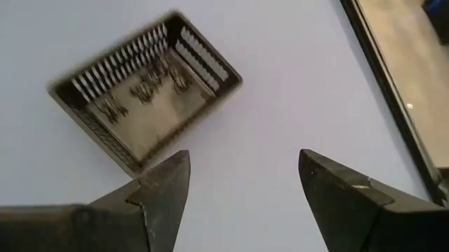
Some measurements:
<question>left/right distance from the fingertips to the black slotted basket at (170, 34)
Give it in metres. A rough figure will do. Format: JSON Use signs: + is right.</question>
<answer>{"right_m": -0.07}</answer>
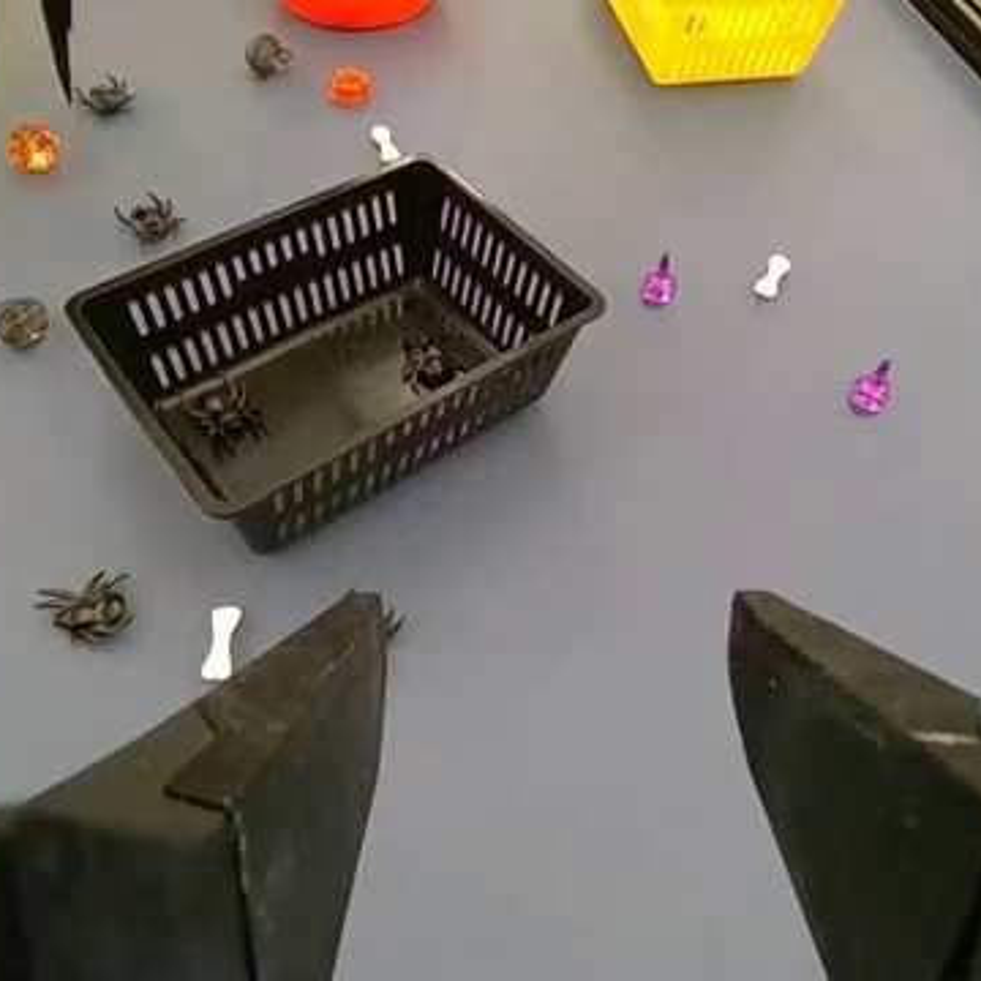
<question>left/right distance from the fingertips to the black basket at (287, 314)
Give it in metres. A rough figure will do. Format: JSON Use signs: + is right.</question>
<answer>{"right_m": -0.09}</answer>
